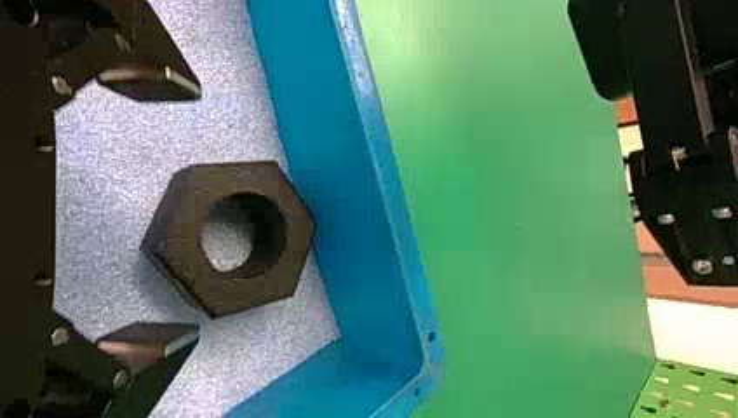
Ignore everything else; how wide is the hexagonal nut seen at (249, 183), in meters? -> I'd estimate 0.096 m.
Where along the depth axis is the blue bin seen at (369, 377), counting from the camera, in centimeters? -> Approximately 26.0 cm.
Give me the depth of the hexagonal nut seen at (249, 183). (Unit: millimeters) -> Looks like 232 mm.
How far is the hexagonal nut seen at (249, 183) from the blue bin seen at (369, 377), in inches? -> Straight line: 6.1 in.
